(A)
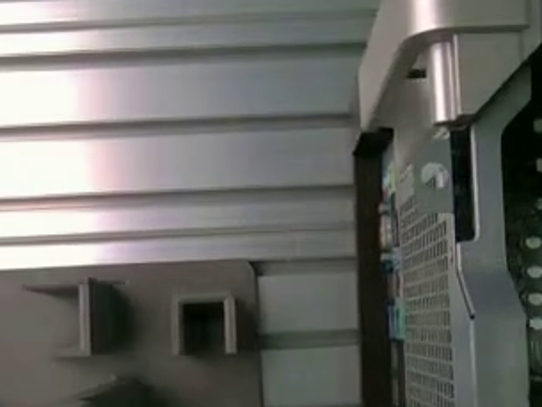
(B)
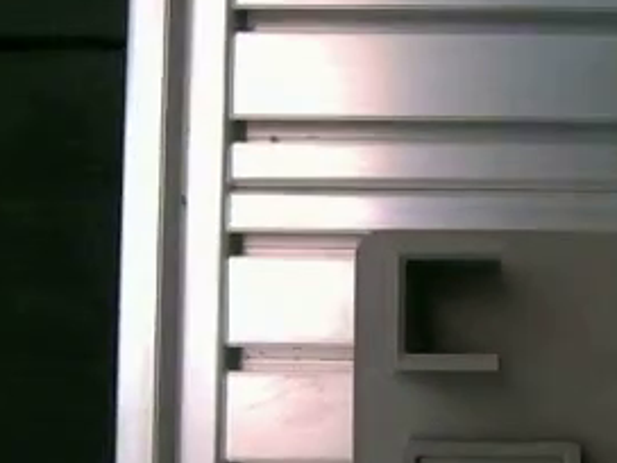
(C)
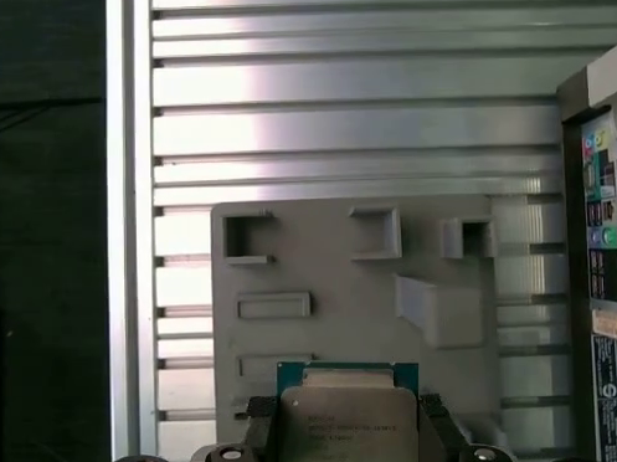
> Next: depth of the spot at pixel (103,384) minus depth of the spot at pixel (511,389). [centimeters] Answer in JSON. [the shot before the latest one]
{"estimate_cm": 91.1}
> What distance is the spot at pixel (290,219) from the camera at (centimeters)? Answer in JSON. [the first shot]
{"estimate_cm": 38.7}
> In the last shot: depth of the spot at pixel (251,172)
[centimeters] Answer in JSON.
{"estimate_cm": 39.2}
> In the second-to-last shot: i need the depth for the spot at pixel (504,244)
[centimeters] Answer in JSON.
{"estimate_cm": 30.2}
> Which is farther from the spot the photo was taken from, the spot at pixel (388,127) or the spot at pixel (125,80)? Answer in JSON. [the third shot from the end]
{"estimate": "spot at pixel (125,80)"}
